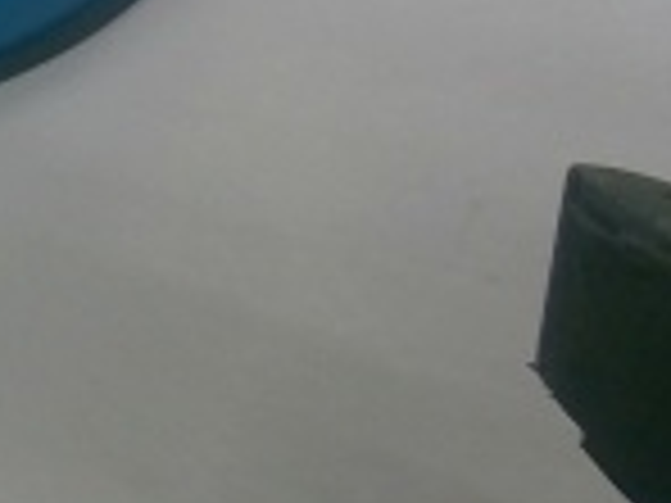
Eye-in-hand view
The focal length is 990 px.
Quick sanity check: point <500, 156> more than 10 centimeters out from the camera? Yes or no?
yes
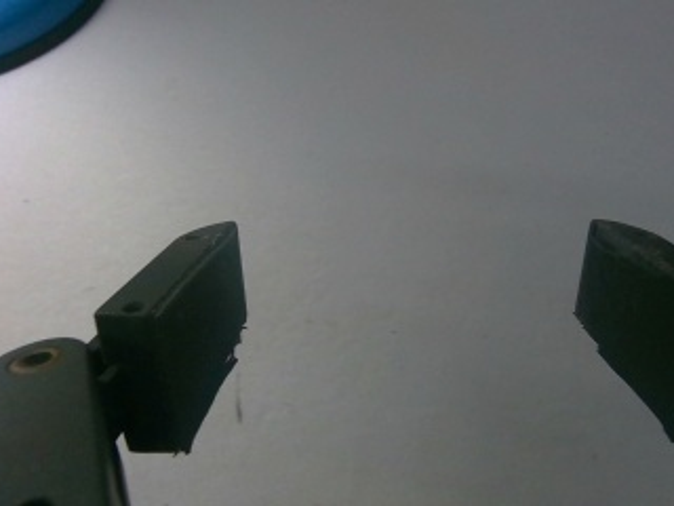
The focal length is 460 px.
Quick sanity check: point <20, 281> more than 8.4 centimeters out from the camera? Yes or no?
yes
